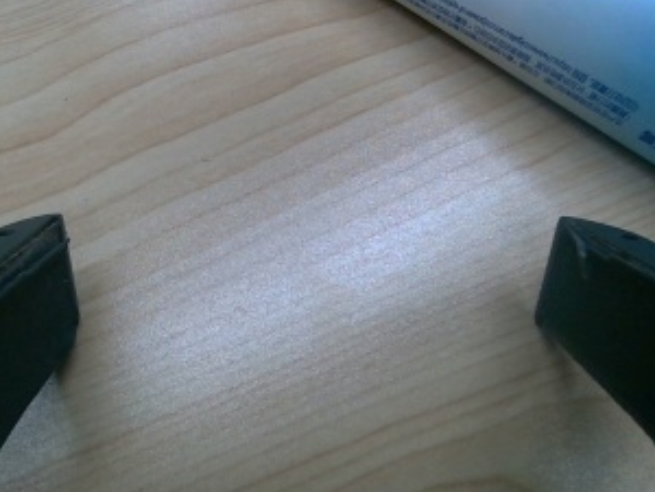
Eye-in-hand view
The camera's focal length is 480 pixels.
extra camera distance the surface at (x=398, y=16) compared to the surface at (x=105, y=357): 4.2 cm
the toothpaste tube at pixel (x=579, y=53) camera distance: 11.0 cm
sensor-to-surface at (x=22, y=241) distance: 6.9 cm
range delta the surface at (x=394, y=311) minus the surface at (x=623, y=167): -2.1 cm
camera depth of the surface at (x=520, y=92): 13.0 cm
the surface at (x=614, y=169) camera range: 12.5 cm
